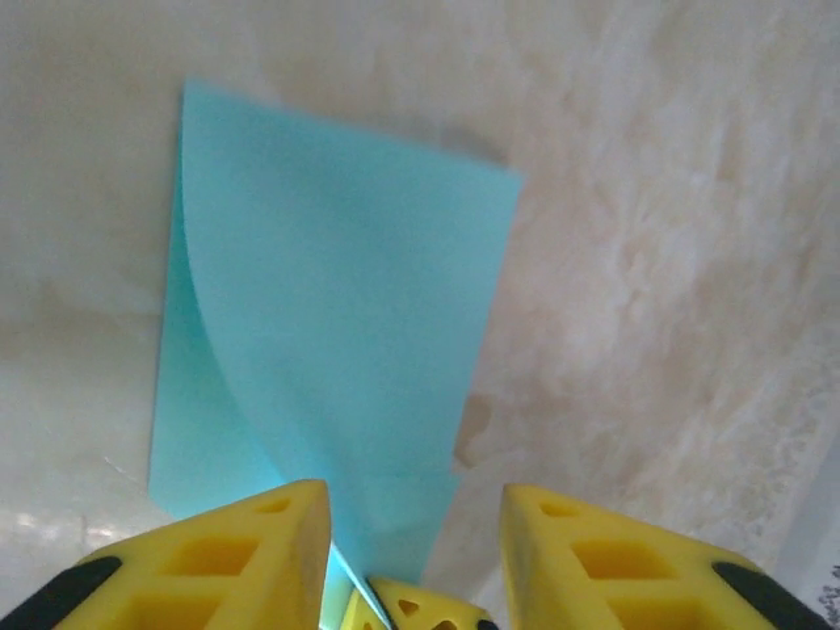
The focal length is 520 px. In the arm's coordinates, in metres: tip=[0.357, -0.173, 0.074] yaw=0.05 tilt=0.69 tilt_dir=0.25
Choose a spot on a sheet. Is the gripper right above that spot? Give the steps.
Sheet: at (330, 328)
Where the gripper would land: (277, 394)
Offset right in the image: about 0.016 m
Offset up in the image: about 0.015 m
Image right, in the arm's axes = (cos(yaw), sin(yaw)) = (cos(0.05), sin(0.05)) = (0.999, 0.050)
Image up, in the arm's axes = (-sin(yaw), cos(yaw)) = (-0.050, 0.999)
Move = offset right * image right + offset up * image up = 0.016 * (0.999, 0.050) + 0.015 * (-0.050, 0.999) = (0.015, 0.016) m
Goal = tip + move = (0.357, -0.173) + (0.015, 0.016) = (0.372, -0.157) m
Distance to move = sqrt(0.015^2 + 0.016^2) = 0.022 m
Lined up (within 0.02 m)? 0.022 >= 0.02, so no
